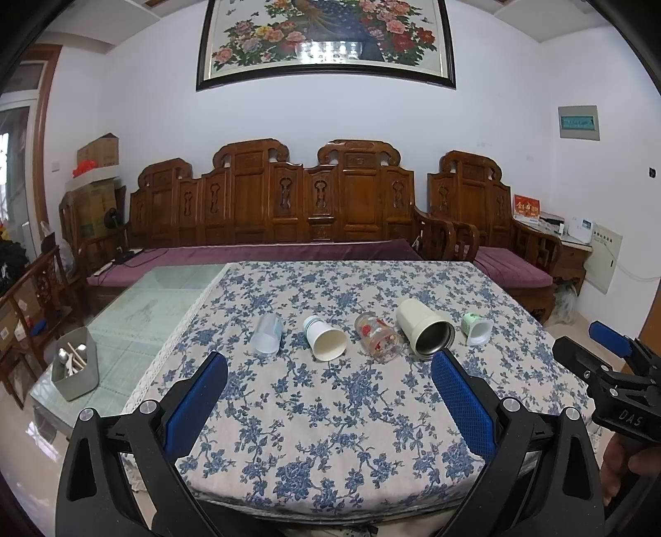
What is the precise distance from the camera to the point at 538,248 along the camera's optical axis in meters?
1.21

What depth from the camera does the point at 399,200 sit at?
1518mm

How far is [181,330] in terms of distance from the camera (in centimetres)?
54.6

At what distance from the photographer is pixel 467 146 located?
4.661 ft

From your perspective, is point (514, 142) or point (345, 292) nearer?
point (345, 292)

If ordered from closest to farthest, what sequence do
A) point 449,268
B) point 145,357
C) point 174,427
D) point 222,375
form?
1. point 174,427
2. point 222,375
3. point 145,357
4. point 449,268

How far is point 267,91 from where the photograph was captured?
129.9 cm

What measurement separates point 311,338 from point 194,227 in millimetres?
1490

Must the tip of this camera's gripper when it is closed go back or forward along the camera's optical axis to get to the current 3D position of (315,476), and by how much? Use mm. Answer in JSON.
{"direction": "forward", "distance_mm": 133}

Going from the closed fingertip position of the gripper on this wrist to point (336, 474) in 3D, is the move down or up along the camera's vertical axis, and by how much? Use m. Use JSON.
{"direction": "down", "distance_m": 0.223}

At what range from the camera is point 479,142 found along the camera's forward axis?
140.0cm

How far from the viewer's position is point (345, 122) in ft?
4.59

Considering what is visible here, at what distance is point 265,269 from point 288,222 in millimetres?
732

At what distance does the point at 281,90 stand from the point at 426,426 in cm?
182.9

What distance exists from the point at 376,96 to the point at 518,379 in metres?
1.69

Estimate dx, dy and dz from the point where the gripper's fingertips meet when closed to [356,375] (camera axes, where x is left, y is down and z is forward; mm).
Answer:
(-48, 138, 311)

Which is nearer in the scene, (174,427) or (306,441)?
(174,427)

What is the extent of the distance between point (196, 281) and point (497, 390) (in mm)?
917

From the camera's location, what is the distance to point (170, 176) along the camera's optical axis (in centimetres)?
146.1

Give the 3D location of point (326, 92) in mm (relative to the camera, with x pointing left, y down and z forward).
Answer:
(25, -1219, 1315)

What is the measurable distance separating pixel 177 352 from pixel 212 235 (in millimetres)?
1273

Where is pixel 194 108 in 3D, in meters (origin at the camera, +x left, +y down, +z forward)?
(0.967, -1.232, 1.307)

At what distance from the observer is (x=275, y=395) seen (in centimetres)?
39.4

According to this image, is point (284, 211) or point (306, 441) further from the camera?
point (284, 211)

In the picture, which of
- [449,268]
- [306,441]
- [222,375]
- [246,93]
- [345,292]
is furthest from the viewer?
[246,93]

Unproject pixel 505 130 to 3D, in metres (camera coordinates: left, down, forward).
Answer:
(-1.331, -1.144, 1.339)

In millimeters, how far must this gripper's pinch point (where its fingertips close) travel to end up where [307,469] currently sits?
264
